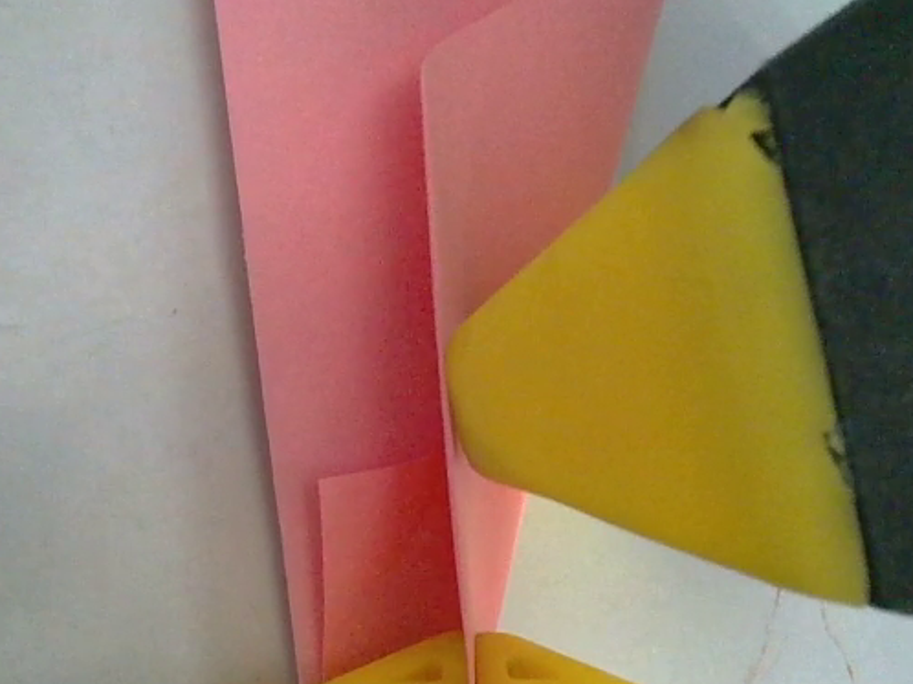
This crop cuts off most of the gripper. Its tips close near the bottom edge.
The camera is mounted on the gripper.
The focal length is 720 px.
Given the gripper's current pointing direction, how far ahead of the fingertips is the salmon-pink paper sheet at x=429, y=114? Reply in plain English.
The salmon-pink paper sheet at x=429, y=114 lies ahead of the gripper tips, along the gripper axis, by 41 millimeters.
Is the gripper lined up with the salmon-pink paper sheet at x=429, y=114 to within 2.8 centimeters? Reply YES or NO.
NO
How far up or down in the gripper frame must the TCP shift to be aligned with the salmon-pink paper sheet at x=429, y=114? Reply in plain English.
The gripper's vertical error to the salmon-pink paper sheet at x=429, y=114, expressed in its own frame, is 65 millimeters up.
